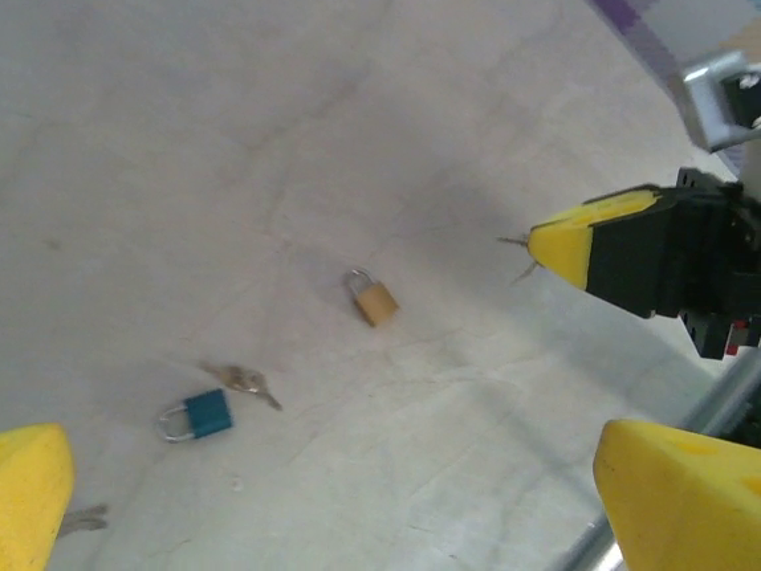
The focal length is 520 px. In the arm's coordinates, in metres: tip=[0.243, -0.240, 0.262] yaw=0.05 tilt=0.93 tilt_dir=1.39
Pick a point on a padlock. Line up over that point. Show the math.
Padlock: pixel (377, 305)
Where the gripper would land: (211, 487)
Offset right in the image ~ 0.103 m
Offset up in the image ~ 0.118 m
Image right, in the arm's axes = (cos(yaw), sin(yaw)) = (cos(0.05), sin(0.05)) = (0.999, 0.050)
Image up, in the arm's axes = (-sin(yaw), cos(yaw)) = (-0.050, 0.999)
Move = offset right * image right + offset up * image up = 0.103 * (0.999, 0.050) + 0.118 * (-0.050, 0.999) = (0.097, 0.123) m
Goal = tip + move = (0.243, -0.240) + (0.097, 0.123) = (0.340, -0.117) m
Distance to move = sqrt(0.097**2 + 0.123**2) = 0.157 m
Lined up before moving (within 0.02 m)? 0.157 >= 0.02, so no
